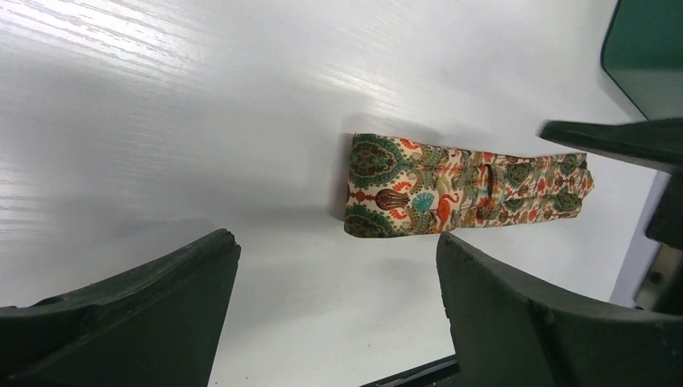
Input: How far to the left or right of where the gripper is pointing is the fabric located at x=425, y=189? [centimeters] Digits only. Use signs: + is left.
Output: -4.9
